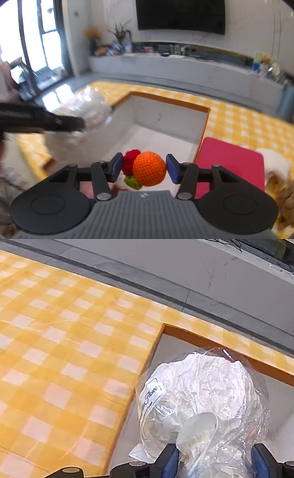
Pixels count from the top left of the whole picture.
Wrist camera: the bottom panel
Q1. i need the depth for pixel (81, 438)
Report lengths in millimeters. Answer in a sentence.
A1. The range from the camera to pixel (81, 438) is 326 mm.

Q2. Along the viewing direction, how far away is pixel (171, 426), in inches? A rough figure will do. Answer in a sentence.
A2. Pixel (171, 426) appears at a camera distance of 6 in.

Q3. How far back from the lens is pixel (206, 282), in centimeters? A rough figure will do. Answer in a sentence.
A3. The camera is separated from pixel (206, 282) by 166 cm.

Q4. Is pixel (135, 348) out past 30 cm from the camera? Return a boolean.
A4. true

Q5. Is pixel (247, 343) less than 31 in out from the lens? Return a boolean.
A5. true

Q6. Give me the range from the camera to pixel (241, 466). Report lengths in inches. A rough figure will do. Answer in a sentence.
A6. Looking through the camera, pixel (241, 466) is about 5 in away.

